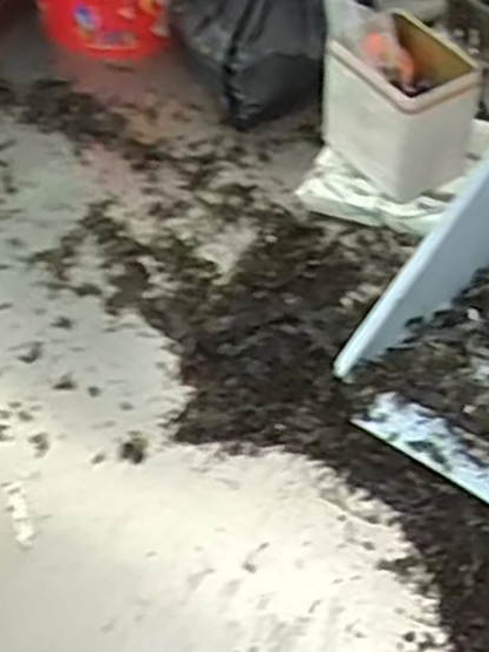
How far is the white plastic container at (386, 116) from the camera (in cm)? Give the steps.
Opposite edges: (401, 9), (401, 202)
True span ≈ 17.0 cm
Span in the image = 202 - 9 = 193 px
Focal length ≈ 880 px
Depth = focal length × true span / span in the image = 880 × 17.0 / 193 = 77.5 cm
